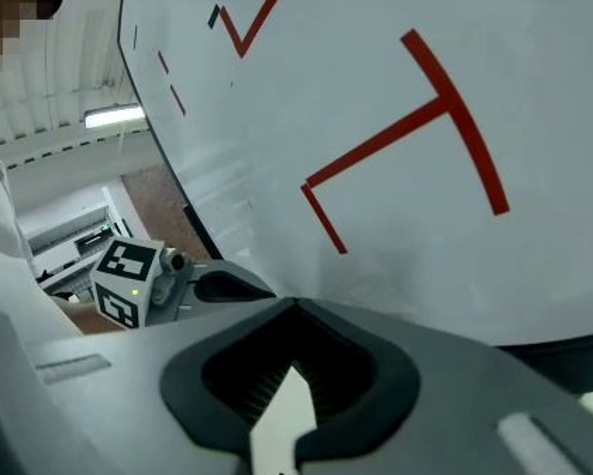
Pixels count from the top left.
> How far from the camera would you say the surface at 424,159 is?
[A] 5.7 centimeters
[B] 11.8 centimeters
B
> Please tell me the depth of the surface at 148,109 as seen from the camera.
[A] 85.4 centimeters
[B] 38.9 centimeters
B
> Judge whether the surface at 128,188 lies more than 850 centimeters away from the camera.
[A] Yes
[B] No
B
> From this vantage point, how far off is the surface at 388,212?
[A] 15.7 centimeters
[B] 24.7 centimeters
A
